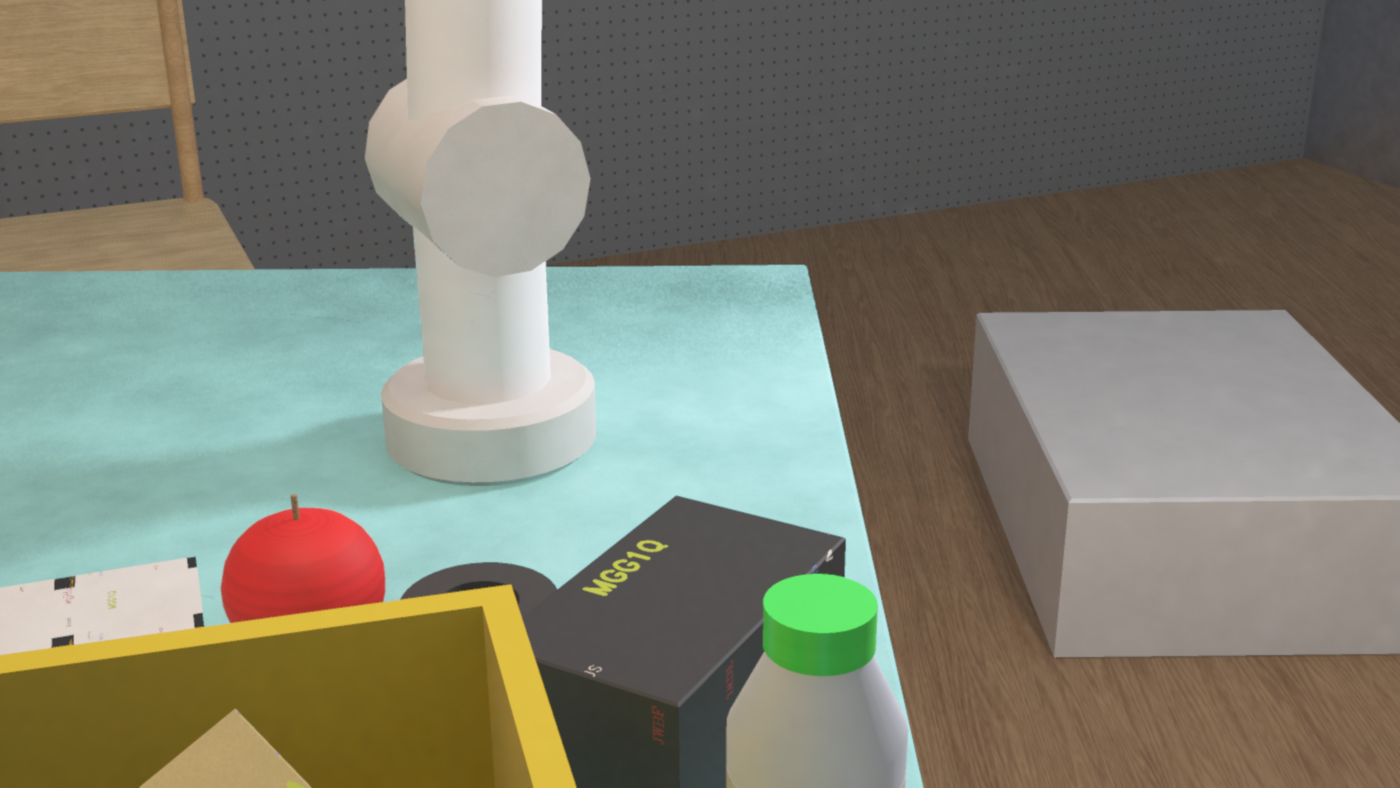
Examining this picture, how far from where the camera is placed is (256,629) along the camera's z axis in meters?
0.417

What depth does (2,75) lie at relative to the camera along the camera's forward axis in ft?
7.221

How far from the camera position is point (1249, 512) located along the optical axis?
1.962 m

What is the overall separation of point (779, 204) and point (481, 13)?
119.53 inches

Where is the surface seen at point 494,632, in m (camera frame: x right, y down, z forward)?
(-0.054, 0.062, 0.414)

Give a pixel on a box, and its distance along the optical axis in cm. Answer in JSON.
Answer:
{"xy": [665, 641], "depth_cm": 49.7}

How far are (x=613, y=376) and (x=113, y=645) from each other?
49.4cm

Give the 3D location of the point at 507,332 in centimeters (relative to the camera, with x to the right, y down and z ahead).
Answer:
(-9.1, -2.9, 75.5)

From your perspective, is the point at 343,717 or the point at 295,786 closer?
the point at 295,786

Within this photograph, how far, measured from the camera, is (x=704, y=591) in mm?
525

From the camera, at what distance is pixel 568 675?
0.483m

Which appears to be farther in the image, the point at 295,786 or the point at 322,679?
the point at 322,679

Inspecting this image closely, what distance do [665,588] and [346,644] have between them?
0.441 feet

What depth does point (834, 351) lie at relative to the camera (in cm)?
303.3

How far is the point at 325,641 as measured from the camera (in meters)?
0.419

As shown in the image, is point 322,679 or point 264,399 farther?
point 264,399

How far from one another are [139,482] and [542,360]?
0.203 meters

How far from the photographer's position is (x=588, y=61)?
11.115 ft
